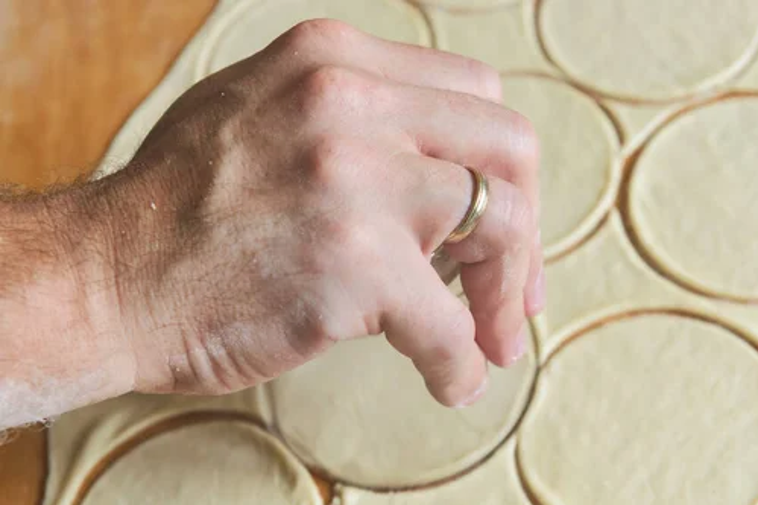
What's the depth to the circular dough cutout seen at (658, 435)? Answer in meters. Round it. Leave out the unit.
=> 0.43
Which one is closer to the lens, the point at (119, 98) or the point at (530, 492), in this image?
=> point at (530, 492)
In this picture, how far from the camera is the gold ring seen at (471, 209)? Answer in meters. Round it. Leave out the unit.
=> 0.37
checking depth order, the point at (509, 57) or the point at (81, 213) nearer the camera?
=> point at (81, 213)
